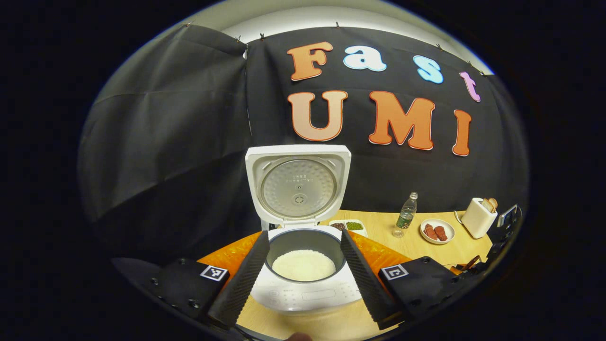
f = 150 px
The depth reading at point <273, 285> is 22.1 cm.
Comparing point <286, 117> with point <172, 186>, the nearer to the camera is point <172, 186>.
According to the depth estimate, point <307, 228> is 42.2 cm from the camera.
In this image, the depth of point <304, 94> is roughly 77.6 cm.
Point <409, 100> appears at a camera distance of 56.0 cm.
